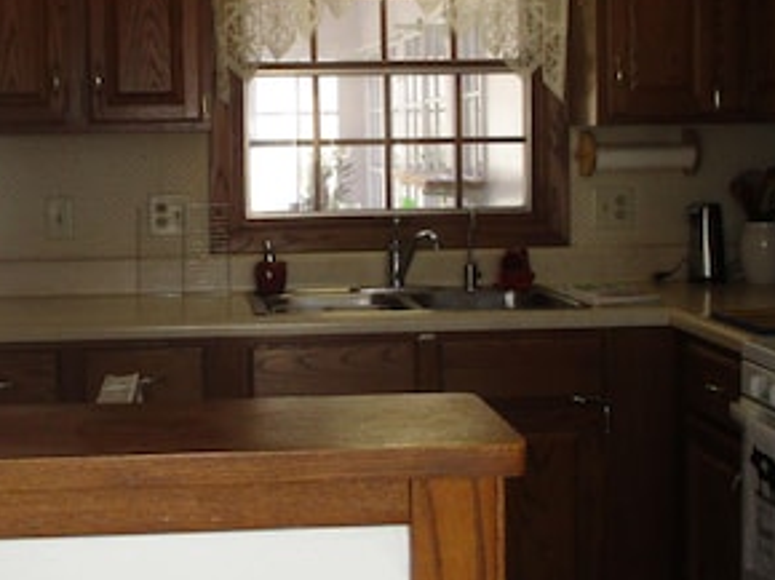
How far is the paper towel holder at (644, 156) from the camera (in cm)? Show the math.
Edges: (573, 153), (701, 153)
Real size ~ 37.6 cm
Size in the image = 701 - 573 = 128 px
Focal length ~ 1210 px
Depth = focal length * real size / size in the image = 1210 * 37.6 / 128 = 355.4 cm
